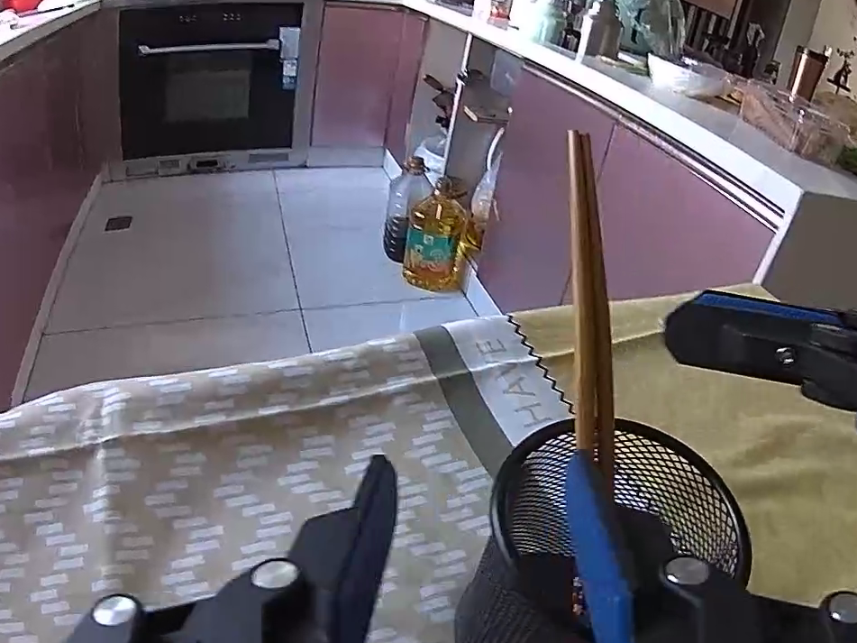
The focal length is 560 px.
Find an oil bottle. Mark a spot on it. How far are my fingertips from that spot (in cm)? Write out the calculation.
Where the fingertips would meet: at (480, 471), depth ≈ 13.1 cm
Oil bottle: at (440, 220), depth ≈ 162.4 cm
Ahead = object depth - fingertip depth = 162.4 - 13.1 = 149.3 cm
Right of the fingertips ≈ -12.1 cm
Down from the fingertips ≈ -34.8 cm
Straight-line distance = sqrt(ahead^2 + right^2 + down^2) = sqrt(149.3^2 + (-12.1)^2 + (-34.8)^2) = 153.8 cm
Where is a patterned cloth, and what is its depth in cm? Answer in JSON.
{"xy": [154, 489], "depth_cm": 22.5}
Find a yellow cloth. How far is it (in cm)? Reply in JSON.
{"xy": [840, 509], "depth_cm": 30.3}
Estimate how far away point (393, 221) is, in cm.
176.5
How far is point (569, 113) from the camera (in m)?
1.105
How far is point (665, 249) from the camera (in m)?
0.898
